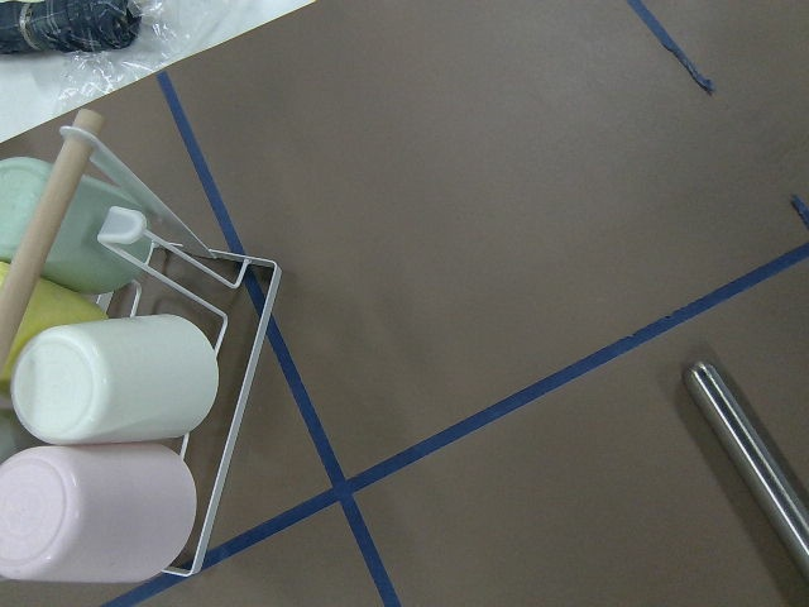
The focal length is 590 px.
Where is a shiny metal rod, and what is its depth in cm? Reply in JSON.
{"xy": [731, 424], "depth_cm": 38.8}
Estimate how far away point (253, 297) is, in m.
0.45
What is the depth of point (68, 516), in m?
0.26
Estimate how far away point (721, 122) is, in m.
0.47
